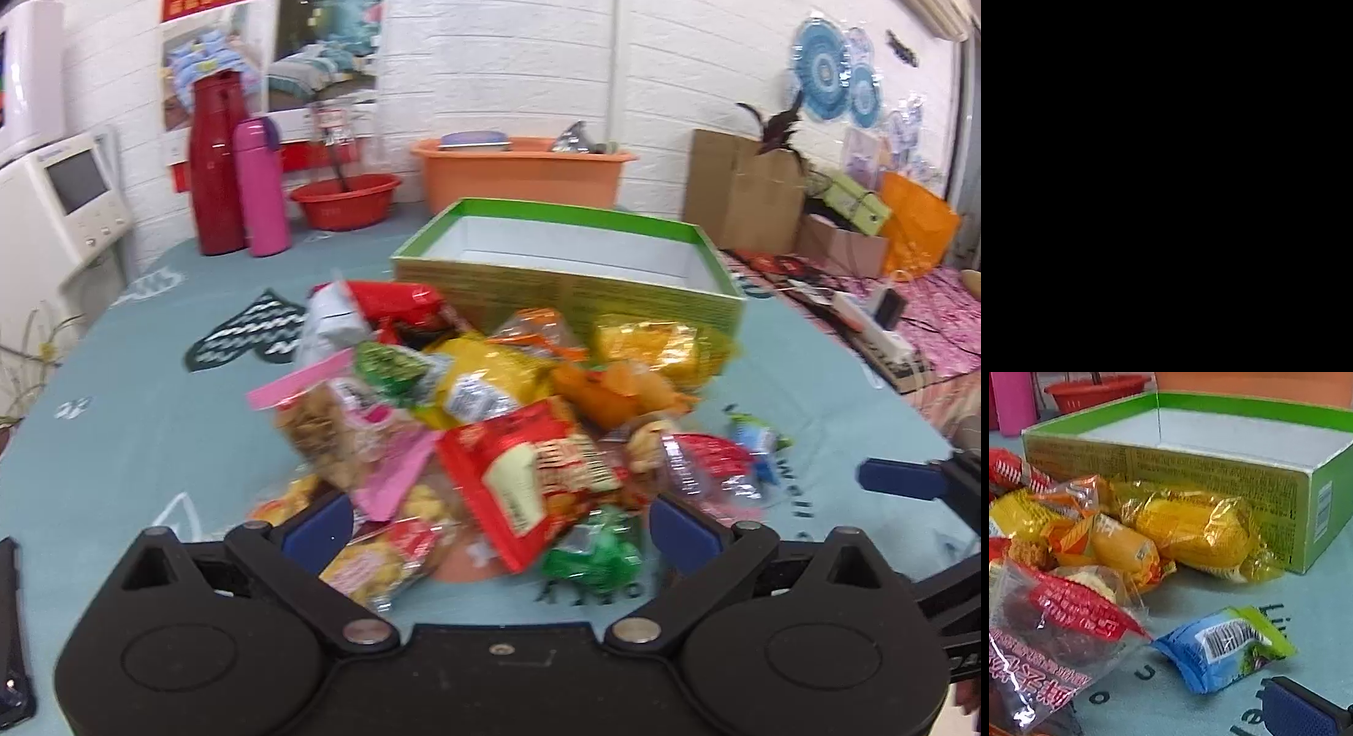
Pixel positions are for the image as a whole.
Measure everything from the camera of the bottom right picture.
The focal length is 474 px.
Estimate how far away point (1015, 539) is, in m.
0.276
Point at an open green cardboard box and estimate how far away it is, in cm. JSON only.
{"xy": [1314, 504], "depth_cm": 26.2}
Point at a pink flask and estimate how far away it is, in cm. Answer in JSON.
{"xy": [1012, 374], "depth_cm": 68.7}
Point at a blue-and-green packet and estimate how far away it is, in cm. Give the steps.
Location: (1222, 649)
Opposite edges: (1208, 615), (1239, 680)
Size in pixels = √((1239 − 1208)² + (680 − 615)²) = 72 px
Physical size ≈ 3.3 cm
Distance from the camera = focal length × physical size ÷ size in pixels = 474 × 3.3 ÷ 72 = 21.7 cm
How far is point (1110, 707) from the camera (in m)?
0.202
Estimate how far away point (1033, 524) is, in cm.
30.4
